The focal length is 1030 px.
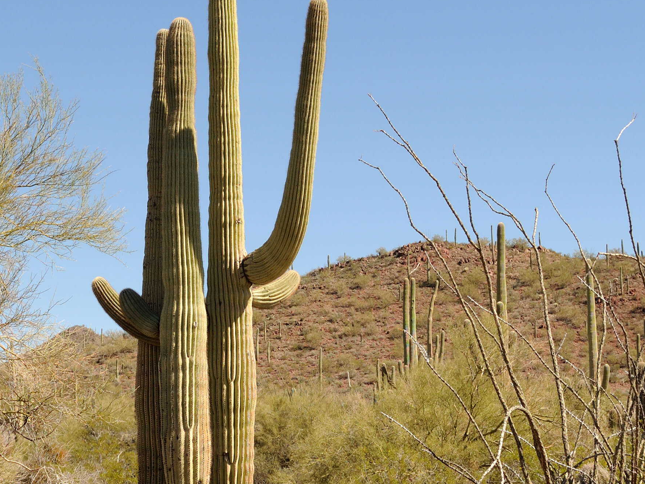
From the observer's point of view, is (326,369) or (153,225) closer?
(153,225)

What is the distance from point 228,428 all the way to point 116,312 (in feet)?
7.87

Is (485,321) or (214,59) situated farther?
(485,321)

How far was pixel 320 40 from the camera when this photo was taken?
10566 mm

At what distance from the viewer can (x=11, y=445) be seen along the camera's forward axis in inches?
502

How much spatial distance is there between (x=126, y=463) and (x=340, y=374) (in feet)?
72.4

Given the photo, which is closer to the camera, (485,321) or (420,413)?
(420,413)

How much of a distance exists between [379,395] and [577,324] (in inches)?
891

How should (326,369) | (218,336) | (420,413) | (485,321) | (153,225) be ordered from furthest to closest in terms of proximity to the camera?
(326,369)
(485,321)
(420,413)
(153,225)
(218,336)

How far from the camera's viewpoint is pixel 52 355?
11.2 m

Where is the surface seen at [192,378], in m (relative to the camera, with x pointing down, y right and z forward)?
(1.39, -1.33, 10.42)

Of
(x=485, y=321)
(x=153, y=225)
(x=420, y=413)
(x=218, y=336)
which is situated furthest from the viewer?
(x=485, y=321)

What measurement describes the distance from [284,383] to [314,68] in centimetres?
2701

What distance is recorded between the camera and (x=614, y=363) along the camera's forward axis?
1238 inches

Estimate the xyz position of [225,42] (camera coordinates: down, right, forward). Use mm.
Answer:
(-2169, -1052, 11051)

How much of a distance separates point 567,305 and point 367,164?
37.6 m

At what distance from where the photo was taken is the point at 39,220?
11.7 metres

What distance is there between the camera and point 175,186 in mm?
11031

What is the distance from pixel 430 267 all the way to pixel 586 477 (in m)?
2.28

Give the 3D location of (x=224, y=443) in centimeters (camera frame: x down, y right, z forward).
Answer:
(206, -101, 1052)

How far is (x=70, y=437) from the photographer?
15459mm

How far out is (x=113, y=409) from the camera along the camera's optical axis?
1709 cm

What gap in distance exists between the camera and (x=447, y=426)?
48.2 feet
